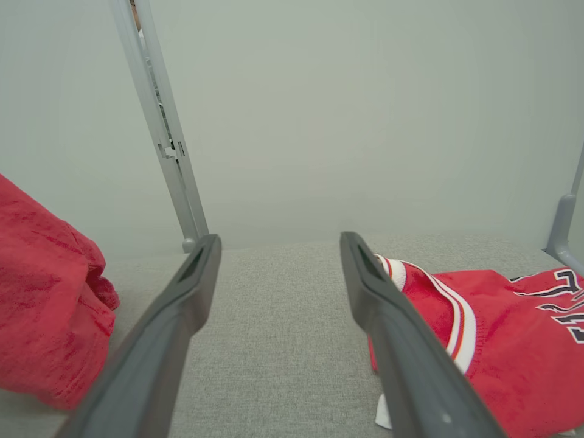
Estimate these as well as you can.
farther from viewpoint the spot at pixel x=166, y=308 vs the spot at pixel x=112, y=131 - The spot at pixel x=112, y=131
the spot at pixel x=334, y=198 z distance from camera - 0.784m
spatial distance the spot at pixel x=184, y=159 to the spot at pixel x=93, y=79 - 0.272m
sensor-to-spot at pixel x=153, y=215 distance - 0.797m
